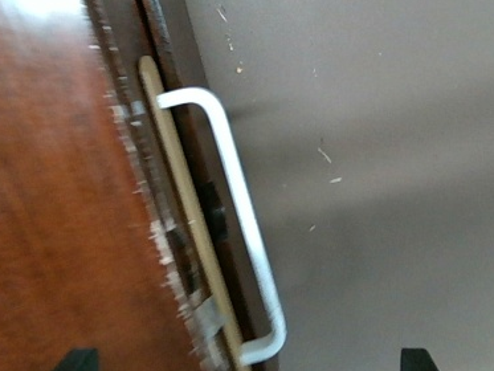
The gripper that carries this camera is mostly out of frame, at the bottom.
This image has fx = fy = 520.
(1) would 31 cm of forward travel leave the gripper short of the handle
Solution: Nope
